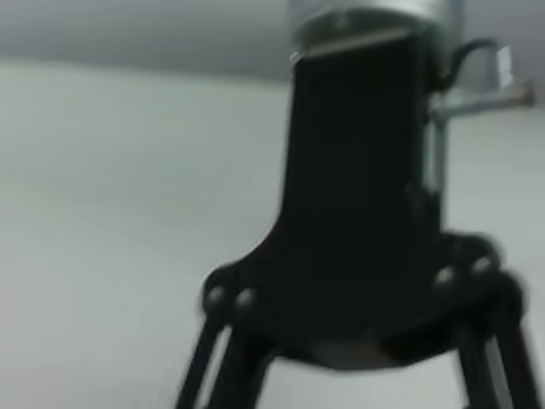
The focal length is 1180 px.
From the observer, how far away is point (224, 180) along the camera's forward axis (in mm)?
706

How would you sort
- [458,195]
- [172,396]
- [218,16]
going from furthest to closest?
[218,16]
[458,195]
[172,396]

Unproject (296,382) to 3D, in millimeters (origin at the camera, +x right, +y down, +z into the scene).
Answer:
(11, 81, 554)

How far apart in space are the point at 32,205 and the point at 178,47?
0.801 feet

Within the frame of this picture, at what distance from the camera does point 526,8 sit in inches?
33.21

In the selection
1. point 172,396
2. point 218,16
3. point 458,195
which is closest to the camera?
point 172,396

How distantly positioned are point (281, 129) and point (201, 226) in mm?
130

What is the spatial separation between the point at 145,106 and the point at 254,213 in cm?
14.8

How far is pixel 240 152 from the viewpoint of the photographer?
0.735 m

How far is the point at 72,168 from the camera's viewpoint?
27.91 inches

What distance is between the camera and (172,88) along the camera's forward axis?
80.8 cm

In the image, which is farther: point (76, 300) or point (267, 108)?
point (267, 108)

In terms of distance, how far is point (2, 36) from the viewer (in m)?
0.867

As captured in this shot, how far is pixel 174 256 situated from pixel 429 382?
153 millimetres

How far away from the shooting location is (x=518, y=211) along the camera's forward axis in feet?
2.292

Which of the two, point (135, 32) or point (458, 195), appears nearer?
point (458, 195)

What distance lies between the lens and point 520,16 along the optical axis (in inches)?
33.35

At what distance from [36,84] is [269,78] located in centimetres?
18.0

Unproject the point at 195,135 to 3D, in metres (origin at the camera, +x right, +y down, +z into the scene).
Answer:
(-0.049, -0.044, 0.752)

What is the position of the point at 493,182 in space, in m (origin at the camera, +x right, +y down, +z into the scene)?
(0.132, -0.014, 0.726)

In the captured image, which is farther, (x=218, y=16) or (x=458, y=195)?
(x=218, y=16)

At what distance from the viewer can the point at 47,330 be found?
57.5cm

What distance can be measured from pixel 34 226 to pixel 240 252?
0.115 meters
